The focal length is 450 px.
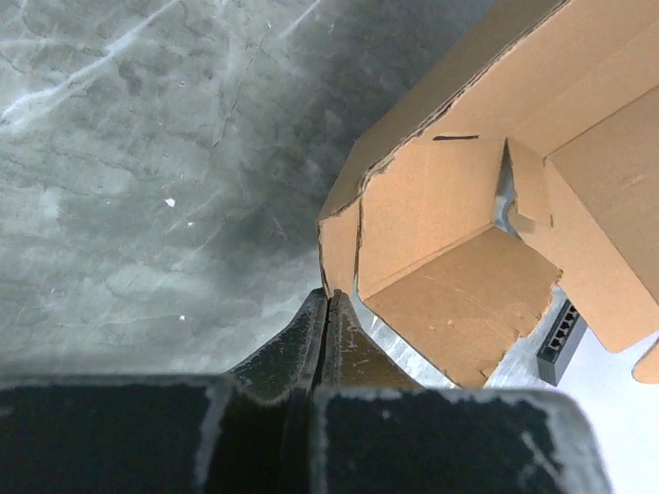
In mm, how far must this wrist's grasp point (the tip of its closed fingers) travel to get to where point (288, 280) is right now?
54

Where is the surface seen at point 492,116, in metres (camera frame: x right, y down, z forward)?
(0.084, -0.067, 0.224)

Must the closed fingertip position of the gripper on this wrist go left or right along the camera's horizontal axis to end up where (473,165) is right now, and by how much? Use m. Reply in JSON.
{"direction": "right", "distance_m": 0.081}

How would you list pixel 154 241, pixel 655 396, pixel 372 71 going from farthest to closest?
pixel 655 396
pixel 372 71
pixel 154 241

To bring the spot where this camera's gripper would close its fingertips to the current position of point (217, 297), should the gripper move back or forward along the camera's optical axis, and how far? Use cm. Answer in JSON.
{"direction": "forward", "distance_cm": 2.5}

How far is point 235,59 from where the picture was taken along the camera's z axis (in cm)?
14.7

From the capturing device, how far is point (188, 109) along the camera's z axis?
0.142 meters

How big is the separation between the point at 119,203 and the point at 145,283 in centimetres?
3.0

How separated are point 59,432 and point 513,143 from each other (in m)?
0.291

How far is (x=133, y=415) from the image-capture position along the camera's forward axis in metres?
0.033

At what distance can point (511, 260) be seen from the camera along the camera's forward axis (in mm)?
254

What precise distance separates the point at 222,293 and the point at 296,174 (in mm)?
56

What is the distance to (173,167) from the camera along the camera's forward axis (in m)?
0.144

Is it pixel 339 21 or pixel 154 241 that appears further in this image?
pixel 339 21

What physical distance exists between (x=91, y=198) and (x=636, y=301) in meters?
0.377

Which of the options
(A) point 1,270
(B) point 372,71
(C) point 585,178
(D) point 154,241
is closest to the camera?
(A) point 1,270

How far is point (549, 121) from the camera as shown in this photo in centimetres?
27.0

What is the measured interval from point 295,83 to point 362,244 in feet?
0.224

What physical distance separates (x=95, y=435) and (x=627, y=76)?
30.2 centimetres

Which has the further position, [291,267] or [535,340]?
[535,340]

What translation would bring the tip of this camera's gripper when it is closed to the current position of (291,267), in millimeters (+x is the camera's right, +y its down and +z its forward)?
(-17, -10, 48)

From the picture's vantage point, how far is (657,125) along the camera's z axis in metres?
0.275

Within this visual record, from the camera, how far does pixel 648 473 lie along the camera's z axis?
0.654 m

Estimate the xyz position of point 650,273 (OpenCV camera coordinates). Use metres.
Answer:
(0.244, 0.020, 0.323)

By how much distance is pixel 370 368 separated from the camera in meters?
0.084

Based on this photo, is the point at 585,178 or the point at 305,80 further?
the point at 585,178

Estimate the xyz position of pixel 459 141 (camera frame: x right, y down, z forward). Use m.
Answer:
(0.068, -0.055, 0.230)
